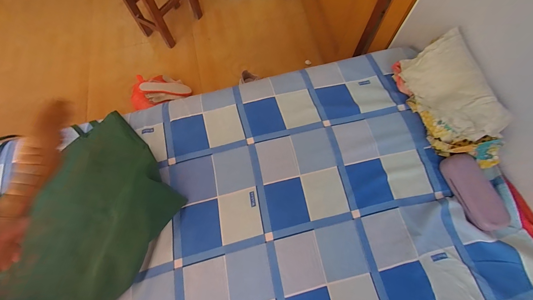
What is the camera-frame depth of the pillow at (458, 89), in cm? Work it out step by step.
Edges: (423, 49), (492, 167)
True size parallel to the image plane ≈ 30.8 cm
Size in the image = √((492 − 423)² + (167 − 49)²) = 137 px
Focal length ≈ 230 px
Depth = focal length × true size / size in the image = 230 × 30.8 / 137 = 51.7 cm
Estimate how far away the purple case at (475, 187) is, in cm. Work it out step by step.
Edges: (453, 155), (497, 229)
True size parallel to the image plane ≈ 18.4 cm
Size in the image = √((497 − 453)² + (229 − 155)²) = 86 px
Depth = focal length × true size / size in the image = 230 × 18.4 / 86 = 49.2 cm
